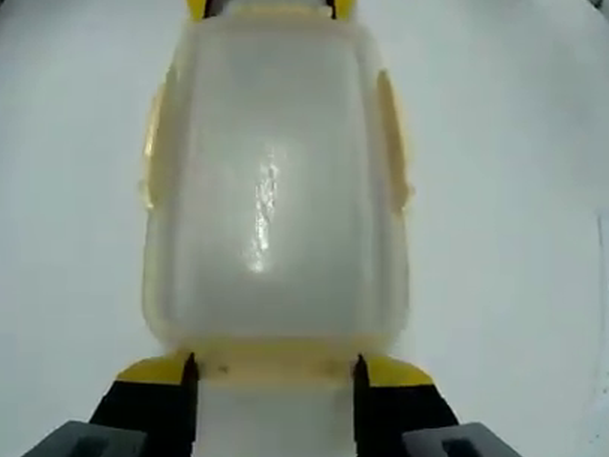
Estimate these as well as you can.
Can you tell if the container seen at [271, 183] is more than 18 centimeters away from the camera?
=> No.
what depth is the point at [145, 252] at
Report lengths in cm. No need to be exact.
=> About 13 centimeters.
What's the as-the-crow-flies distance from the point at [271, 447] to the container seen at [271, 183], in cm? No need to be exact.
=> About 12 centimeters.
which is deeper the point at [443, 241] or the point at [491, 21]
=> The point at [491, 21].
